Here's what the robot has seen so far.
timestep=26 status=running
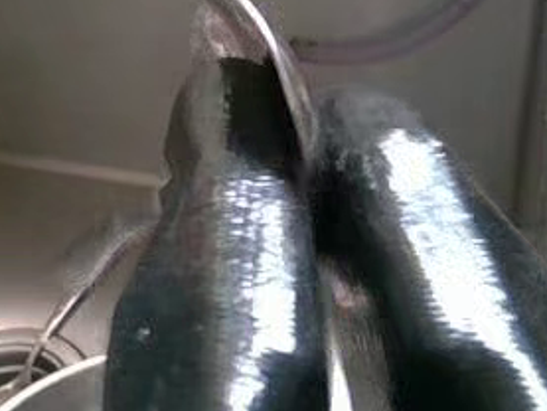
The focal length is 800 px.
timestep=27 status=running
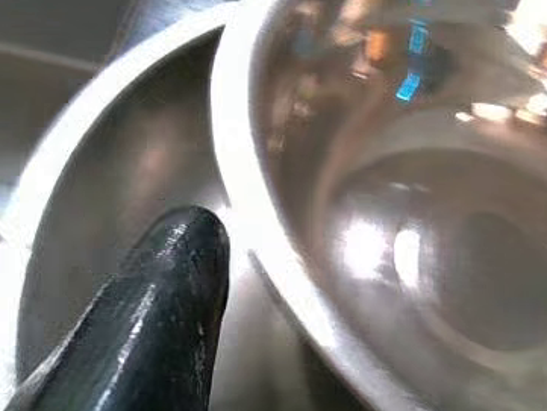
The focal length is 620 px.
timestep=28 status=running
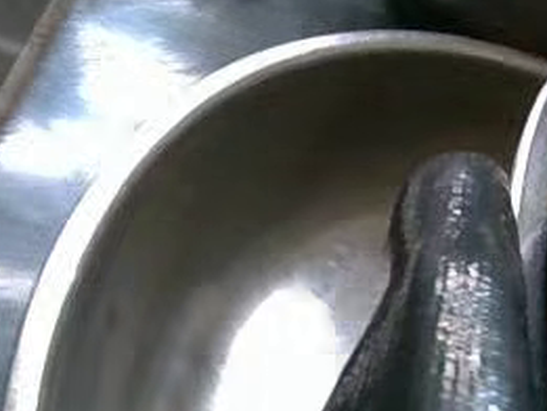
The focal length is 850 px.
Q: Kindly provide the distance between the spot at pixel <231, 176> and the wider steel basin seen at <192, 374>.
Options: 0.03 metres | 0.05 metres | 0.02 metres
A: 0.03 metres
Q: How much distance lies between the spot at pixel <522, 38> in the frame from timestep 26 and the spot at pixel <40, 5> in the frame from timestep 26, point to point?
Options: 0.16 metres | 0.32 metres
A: 0.32 metres
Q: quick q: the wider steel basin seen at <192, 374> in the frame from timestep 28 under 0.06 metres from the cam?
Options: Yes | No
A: No
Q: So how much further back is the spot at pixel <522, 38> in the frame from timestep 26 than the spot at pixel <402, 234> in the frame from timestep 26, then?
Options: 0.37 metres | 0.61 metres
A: 0.37 metres
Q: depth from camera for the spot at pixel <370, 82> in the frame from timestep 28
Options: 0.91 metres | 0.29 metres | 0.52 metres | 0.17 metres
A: 0.17 metres
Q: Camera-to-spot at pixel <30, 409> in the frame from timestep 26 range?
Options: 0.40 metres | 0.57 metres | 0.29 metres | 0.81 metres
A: 0.40 metres
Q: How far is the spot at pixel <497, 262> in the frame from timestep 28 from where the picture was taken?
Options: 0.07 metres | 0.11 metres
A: 0.07 metres
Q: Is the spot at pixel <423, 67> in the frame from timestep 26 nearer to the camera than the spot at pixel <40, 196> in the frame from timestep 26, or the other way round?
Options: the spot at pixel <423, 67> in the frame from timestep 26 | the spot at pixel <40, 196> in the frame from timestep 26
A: the spot at pixel <423, 67> in the frame from timestep 26
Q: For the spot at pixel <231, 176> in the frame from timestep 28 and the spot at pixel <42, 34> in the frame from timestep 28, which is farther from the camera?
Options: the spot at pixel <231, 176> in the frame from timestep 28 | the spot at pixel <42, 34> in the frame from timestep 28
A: the spot at pixel <42, 34> in the frame from timestep 28
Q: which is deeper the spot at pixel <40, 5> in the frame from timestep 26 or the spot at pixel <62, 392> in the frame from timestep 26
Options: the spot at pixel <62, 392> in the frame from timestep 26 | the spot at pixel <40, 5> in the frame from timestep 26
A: the spot at pixel <40, 5> in the frame from timestep 26
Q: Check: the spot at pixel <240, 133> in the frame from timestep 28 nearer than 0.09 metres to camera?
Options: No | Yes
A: No
